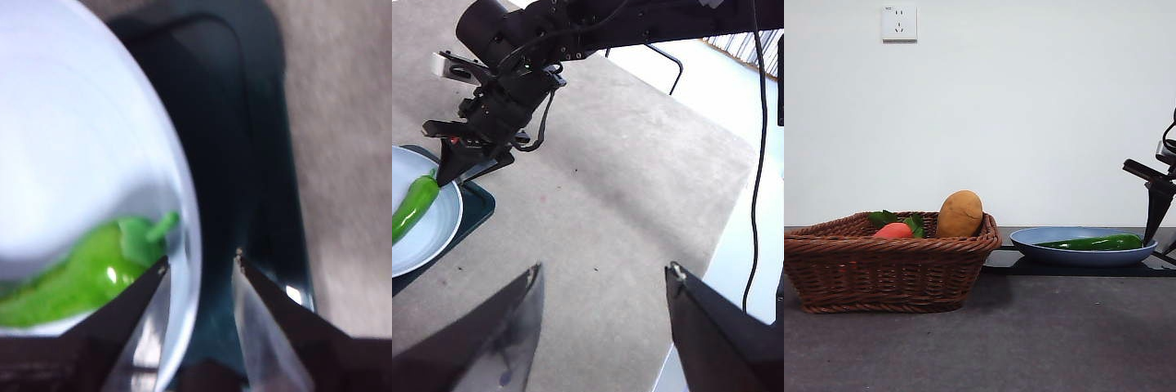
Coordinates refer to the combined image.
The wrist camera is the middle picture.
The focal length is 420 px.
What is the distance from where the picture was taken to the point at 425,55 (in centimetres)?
76.7

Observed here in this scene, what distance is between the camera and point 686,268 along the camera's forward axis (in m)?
0.60

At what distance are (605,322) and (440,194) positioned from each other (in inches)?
10.36

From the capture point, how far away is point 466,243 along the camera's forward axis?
0.52 meters

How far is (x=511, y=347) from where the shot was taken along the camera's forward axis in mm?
99

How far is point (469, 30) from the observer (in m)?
0.44

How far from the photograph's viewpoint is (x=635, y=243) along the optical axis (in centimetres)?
60.2

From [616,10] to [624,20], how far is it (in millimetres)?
15

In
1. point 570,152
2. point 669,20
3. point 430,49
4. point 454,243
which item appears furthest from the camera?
point 430,49

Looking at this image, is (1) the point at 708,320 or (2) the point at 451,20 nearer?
(1) the point at 708,320

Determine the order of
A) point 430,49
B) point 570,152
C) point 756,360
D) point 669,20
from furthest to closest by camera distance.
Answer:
point 430,49 > point 570,152 > point 669,20 > point 756,360

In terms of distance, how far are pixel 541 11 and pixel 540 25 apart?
13 millimetres

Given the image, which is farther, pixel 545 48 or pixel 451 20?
pixel 451 20

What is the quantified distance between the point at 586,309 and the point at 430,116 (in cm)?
38.8

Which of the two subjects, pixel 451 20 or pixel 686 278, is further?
pixel 451 20

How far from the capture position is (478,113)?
19.05 inches

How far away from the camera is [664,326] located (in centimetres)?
52.1

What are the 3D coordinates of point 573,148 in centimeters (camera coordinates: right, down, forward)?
(-2.5, -8.2, 71.1)

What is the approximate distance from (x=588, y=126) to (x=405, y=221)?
0.38m

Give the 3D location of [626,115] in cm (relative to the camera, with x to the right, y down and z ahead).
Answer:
(7.7, -16.0, 82.7)

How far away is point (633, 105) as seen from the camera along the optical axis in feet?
2.83

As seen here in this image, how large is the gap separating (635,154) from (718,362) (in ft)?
2.21

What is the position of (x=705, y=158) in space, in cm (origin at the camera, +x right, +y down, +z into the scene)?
(22.7, -7.3, 80.2)
